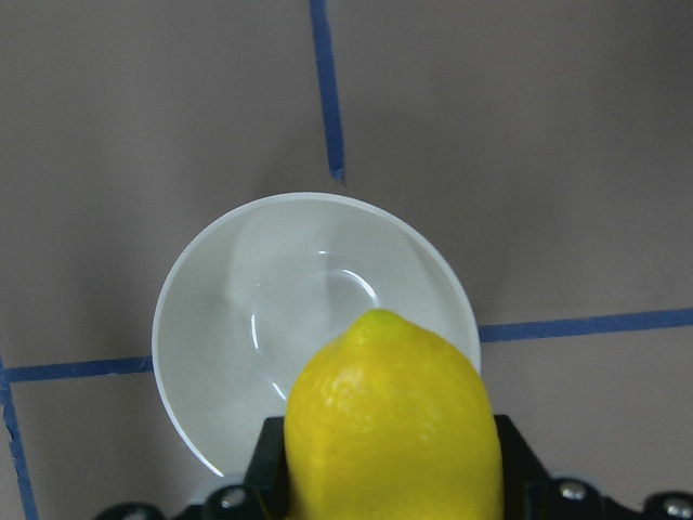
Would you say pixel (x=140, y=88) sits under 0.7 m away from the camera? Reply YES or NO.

YES.

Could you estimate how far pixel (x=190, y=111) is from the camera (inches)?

11.5 in or so.

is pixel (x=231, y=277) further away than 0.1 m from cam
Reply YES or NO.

YES.

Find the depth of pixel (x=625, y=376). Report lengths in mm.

It's about 286 mm away.

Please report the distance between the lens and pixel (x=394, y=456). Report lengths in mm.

It's 126 mm away.

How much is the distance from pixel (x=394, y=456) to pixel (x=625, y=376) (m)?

About 0.217 m apart.

